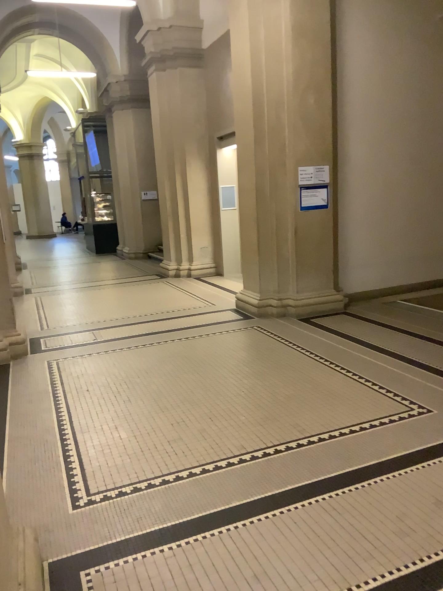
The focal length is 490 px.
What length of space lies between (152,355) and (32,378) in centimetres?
112

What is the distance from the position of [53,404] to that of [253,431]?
1.60 meters

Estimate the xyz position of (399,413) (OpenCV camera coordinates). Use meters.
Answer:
(1.20, 0.84, 3.30)

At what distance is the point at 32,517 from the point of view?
239 cm

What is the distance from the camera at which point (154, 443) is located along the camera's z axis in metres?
3.08

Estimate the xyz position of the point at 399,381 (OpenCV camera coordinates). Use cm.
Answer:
(140, 72, 385)

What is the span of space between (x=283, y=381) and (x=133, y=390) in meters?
1.23

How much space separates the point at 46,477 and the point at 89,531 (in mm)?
576

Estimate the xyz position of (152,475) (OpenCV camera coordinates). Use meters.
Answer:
(-0.38, 1.03, 2.71)

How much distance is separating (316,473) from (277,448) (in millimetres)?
343

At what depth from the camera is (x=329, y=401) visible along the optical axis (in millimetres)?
3559

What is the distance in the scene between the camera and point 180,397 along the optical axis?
12.5ft

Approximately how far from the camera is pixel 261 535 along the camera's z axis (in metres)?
2.20

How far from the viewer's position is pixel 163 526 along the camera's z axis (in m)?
2.29

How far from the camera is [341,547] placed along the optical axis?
210 centimetres

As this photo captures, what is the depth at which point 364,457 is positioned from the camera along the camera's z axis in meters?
2.80

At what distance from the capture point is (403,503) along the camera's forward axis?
7.79 ft
